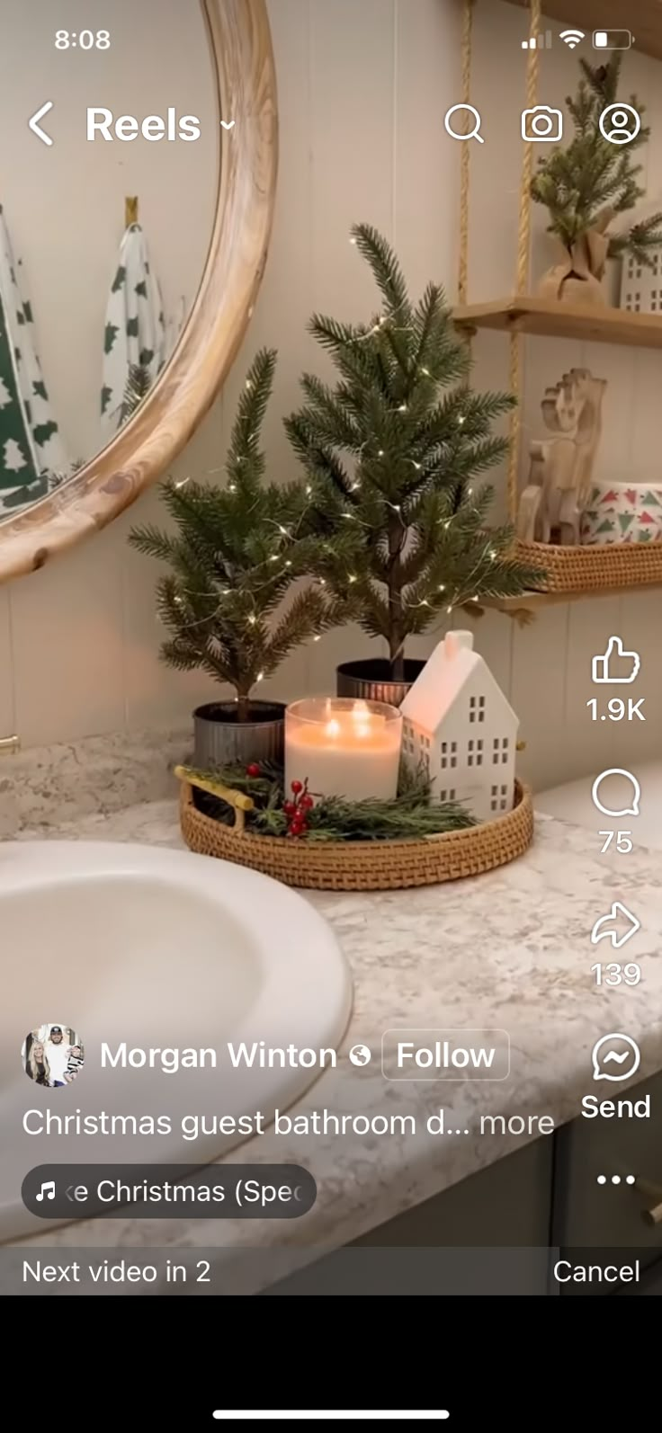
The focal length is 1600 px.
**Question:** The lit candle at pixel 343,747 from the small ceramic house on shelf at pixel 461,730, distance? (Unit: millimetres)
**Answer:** Best guess: 110 millimetres.

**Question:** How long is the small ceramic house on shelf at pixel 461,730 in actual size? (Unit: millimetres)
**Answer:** Looks like 164 millimetres.

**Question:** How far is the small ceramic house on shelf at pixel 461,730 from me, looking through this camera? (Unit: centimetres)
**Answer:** It's about 142.3 centimetres away.

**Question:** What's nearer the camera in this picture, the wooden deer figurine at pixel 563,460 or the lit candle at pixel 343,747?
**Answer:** The closer one is the lit candle.

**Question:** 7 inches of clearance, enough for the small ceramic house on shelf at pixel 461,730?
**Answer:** Yes.

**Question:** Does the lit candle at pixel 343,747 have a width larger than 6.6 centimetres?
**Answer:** Yes.

